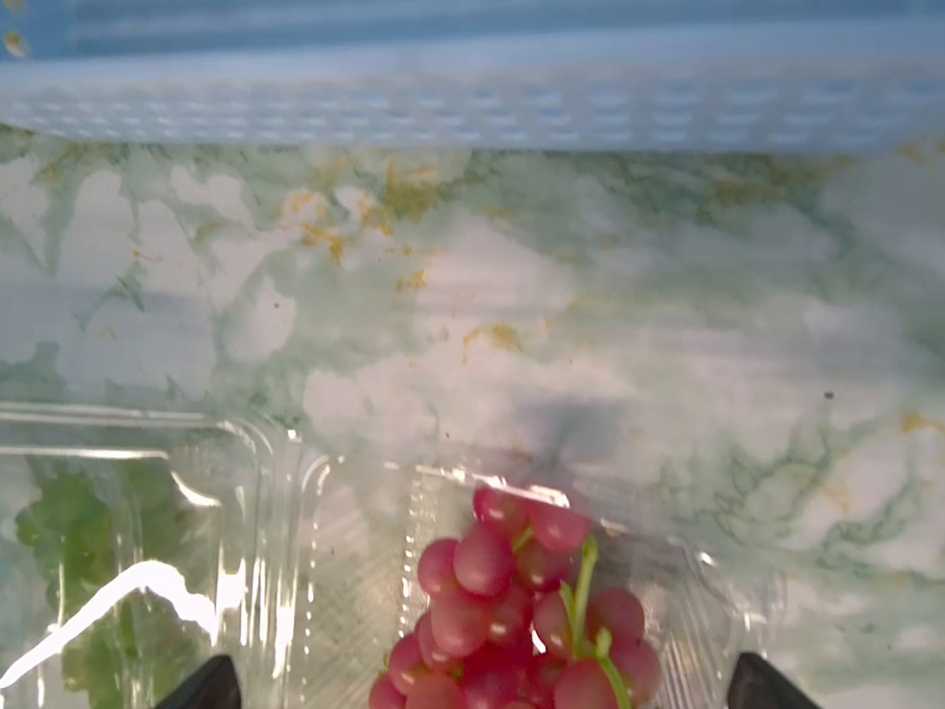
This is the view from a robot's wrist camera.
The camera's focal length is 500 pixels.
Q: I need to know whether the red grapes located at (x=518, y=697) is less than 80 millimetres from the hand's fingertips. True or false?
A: True
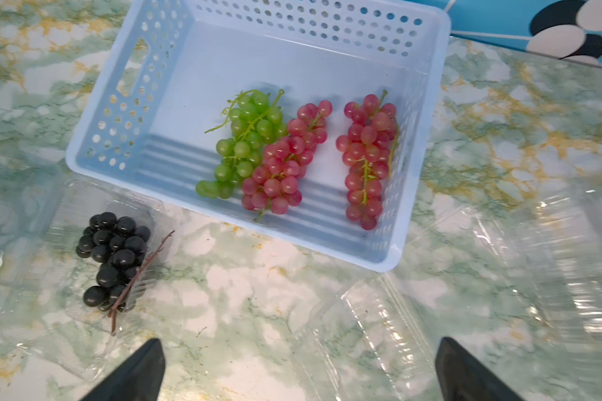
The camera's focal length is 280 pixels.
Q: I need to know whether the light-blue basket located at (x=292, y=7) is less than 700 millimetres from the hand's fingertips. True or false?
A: True
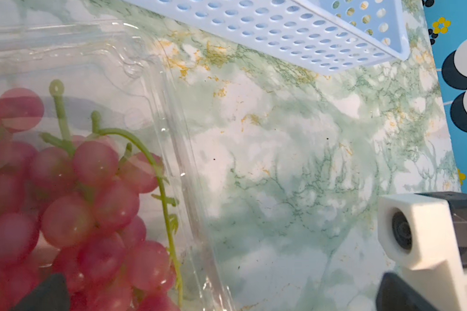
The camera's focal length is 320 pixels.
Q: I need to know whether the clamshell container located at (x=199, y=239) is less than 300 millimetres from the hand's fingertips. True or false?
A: True
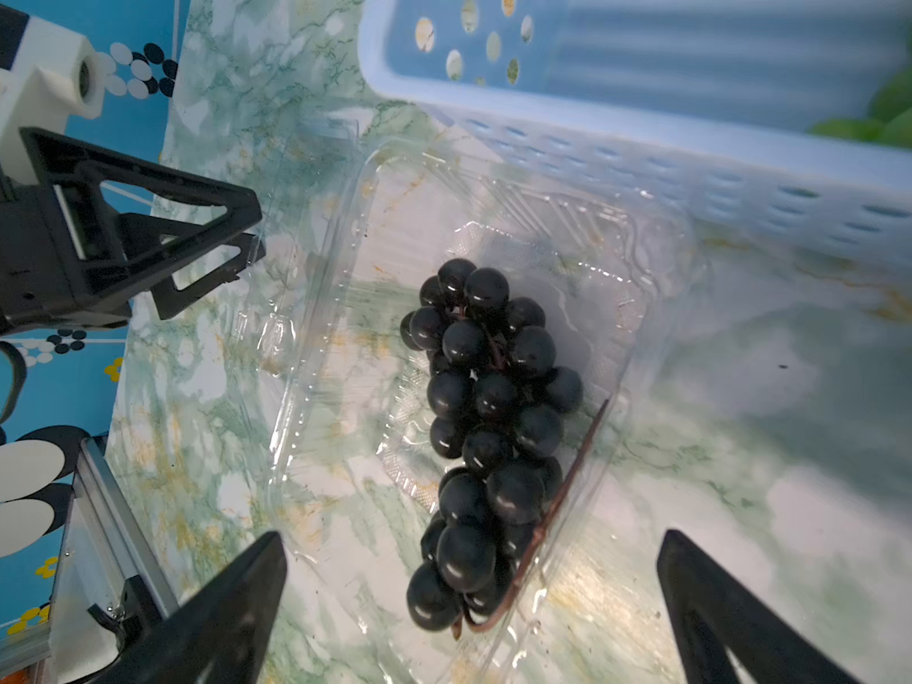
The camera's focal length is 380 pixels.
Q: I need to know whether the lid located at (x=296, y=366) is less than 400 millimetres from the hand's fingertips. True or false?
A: True
